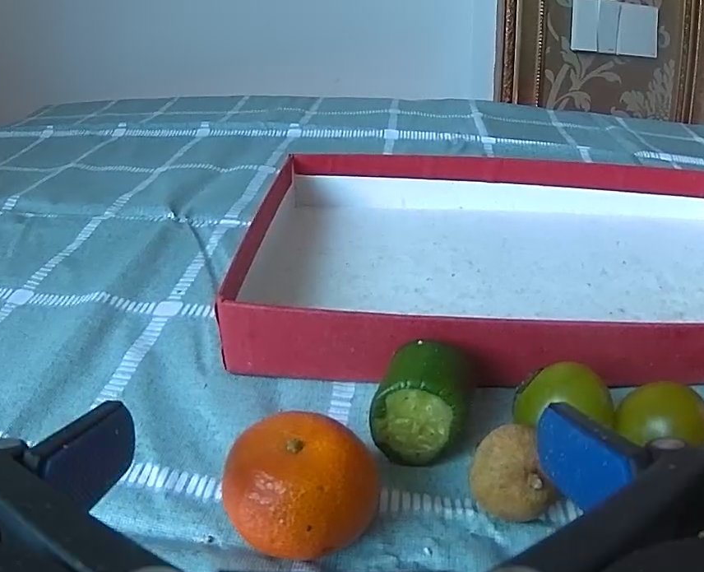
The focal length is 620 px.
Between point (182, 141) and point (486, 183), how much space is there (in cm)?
30.1

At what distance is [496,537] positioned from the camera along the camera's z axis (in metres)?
0.174

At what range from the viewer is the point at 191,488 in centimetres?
19.0

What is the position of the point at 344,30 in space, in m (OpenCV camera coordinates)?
(-0.011, -0.388, 0.879)

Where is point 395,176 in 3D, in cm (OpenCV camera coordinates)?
(2.8, -7.1, 39.6)

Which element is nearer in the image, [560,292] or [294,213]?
[560,292]

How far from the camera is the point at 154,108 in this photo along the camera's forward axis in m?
0.681

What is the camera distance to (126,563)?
66mm

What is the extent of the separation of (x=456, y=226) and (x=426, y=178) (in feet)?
0.148

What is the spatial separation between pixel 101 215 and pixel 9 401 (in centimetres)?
19.9

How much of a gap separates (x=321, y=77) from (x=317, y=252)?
2.129ft

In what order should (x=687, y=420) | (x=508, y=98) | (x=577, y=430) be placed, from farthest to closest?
(x=508, y=98) → (x=687, y=420) → (x=577, y=430)

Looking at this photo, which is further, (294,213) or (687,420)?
(294,213)

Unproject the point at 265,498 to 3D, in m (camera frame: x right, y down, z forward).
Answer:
(-0.023, 0.057, 0.155)

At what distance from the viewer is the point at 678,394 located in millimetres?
186

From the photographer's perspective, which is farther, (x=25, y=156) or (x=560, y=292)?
(x=25, y=156)

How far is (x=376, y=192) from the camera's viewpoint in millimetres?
395

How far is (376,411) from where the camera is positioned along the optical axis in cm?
20.1

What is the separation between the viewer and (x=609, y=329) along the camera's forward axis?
0.219 m

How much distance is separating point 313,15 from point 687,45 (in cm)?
64.7

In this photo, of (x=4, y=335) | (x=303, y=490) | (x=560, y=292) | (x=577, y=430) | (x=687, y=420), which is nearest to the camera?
(x=577, y=430)

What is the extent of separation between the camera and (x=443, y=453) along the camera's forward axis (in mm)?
202

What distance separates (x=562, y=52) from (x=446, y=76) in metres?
0.191
